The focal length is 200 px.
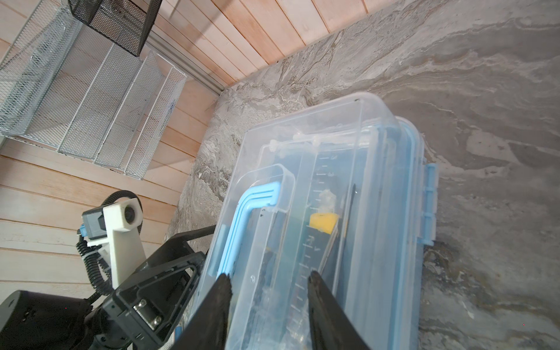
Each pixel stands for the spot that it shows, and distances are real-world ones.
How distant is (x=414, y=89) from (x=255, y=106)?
0.343m

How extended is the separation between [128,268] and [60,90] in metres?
0.597

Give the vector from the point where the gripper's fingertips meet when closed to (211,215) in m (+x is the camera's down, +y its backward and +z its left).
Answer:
(0.047, -0.372, 0.130)

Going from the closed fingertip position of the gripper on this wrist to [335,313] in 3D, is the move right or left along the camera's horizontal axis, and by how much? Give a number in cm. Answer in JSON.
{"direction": "right", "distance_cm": 2.5}

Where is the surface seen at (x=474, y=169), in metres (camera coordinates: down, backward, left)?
(-0.001, -0.165, -0.176)

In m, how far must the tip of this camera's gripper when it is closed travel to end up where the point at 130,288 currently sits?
0.152

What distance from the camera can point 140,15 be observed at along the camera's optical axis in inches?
19.89

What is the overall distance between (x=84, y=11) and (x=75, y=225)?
0.521 m

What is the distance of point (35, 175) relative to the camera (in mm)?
512

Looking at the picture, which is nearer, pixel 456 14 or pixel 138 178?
pixel 456 14

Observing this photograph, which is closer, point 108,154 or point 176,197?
point 108,154

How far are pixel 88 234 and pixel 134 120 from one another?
0.489 meters

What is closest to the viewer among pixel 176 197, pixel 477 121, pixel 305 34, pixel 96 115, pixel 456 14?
pixel 477 121

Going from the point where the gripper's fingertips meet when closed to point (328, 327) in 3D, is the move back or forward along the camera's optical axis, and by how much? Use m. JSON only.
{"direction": "back", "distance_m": 0.029}

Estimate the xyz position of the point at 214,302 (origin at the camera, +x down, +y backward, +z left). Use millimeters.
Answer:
(46, -73, 19)

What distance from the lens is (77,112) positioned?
456 millimetres

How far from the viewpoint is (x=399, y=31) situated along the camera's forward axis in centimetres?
26.5

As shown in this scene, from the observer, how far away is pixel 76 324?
0.671 feet

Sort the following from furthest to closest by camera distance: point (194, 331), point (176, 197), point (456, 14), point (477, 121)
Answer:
point (176, 197) → point (456, 14) → point (477, 121) → point (194, 331)

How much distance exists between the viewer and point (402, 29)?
0.261m

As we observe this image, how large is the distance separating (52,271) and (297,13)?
88.9cm

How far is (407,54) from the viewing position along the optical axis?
244mm

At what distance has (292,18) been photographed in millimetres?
413

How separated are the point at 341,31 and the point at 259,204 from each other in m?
0.353

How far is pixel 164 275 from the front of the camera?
0.183 meters

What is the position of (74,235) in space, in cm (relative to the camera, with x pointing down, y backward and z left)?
(17.6, -57.1, 55.9)
